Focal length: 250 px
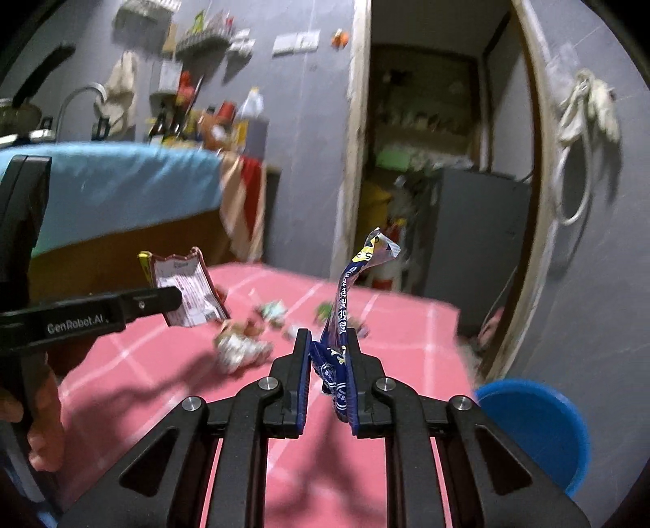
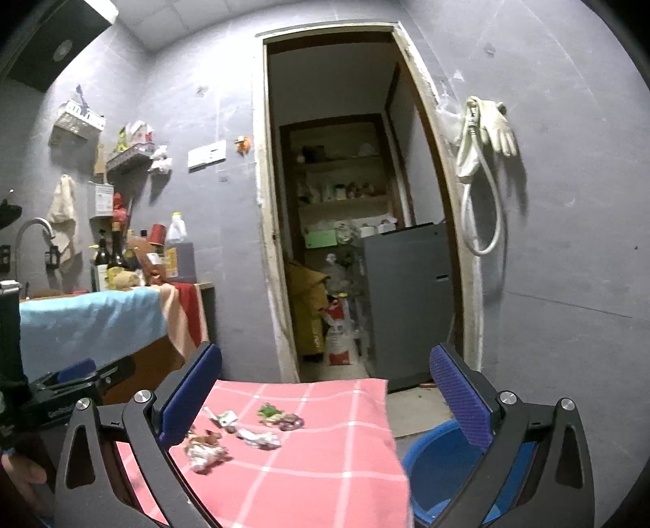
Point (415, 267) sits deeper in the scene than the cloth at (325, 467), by 936mm.
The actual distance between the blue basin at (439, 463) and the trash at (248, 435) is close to 378mm.
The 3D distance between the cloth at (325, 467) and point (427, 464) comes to 248mm.
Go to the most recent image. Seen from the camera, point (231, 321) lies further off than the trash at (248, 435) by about 544mm.
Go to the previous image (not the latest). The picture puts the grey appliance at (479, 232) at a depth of 977mm.
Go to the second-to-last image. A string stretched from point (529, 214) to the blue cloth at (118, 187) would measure 1160mm.
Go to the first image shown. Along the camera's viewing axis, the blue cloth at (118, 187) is 255mm out.
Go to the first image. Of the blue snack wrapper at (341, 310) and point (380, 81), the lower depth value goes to the blue snack wrapper at (341, 310).
